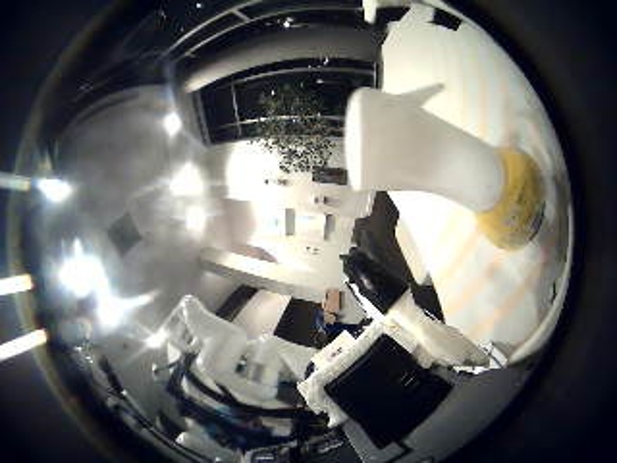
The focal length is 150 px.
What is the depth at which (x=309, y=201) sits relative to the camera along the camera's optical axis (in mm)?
3043

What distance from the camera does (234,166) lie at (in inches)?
113.00

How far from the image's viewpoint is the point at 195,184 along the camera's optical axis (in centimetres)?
273.5

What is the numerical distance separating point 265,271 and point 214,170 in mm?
2615

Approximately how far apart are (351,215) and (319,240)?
3.349 ft

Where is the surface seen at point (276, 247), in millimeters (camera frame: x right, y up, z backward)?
(-820, -511, -3797)

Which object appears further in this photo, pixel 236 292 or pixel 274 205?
pixel 236 292

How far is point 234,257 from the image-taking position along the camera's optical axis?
325.2 cm

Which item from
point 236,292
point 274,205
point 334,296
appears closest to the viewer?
point 334,296

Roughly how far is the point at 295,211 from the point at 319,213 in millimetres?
552

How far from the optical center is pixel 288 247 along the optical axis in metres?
3.736

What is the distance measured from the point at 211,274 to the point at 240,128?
374.7 centimetres

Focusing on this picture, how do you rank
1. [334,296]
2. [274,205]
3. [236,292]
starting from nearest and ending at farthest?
[334,296] → [274,205] → [236,292]

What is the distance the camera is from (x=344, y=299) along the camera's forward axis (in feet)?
7.937

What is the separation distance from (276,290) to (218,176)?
2.924 meters

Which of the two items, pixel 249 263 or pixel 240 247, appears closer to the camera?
pixel 249 263

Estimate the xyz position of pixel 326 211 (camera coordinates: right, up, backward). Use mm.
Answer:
(401, 366, -3105)

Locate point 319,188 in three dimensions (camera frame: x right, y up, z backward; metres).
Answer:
(0.223, 0.808, -2.881)

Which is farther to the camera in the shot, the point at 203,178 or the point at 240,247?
the point at 240,247

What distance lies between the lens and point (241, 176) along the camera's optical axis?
2.948m

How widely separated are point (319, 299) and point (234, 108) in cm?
441.6

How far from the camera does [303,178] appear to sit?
2819 mm

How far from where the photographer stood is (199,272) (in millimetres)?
3148
